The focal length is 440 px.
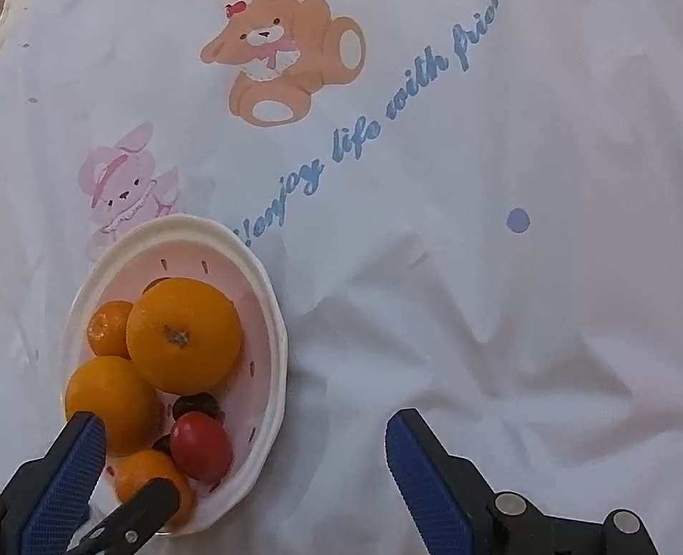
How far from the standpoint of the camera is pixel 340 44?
25.1 centimetres

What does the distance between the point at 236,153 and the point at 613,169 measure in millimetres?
215

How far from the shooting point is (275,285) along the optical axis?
0.23 m

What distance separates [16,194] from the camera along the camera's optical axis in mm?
392

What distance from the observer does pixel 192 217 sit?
0.25 meters

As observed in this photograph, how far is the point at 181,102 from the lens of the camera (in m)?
0.30

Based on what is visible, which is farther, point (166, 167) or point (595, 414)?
point (166, 167)

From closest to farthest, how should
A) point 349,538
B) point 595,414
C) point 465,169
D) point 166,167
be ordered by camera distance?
1. point 595,414
2. point 349,538
3. point 465,169
4. point 166,167

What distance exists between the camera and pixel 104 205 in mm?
323

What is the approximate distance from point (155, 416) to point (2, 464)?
0.667ft

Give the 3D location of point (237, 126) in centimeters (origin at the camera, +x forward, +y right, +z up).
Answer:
(27.2, -6.4, 10.0)

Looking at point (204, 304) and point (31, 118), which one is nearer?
point (204, 304)

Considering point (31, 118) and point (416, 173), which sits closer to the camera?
point (416, 173)

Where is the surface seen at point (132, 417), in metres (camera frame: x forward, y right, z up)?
(0.222, -0.117, -0.080)

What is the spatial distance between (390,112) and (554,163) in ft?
0.30

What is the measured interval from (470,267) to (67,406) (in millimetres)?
237

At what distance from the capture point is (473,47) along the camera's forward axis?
20.7cm

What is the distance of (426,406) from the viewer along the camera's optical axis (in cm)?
18.3

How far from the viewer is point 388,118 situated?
22.6 cm

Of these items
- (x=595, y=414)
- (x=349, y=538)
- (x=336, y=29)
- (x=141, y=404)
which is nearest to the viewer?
(x=595, y=414)

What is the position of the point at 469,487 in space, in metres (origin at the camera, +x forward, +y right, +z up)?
(0.083, 0.029, -0.043)

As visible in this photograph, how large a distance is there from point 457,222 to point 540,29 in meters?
0.11

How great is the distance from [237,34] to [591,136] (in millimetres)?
255
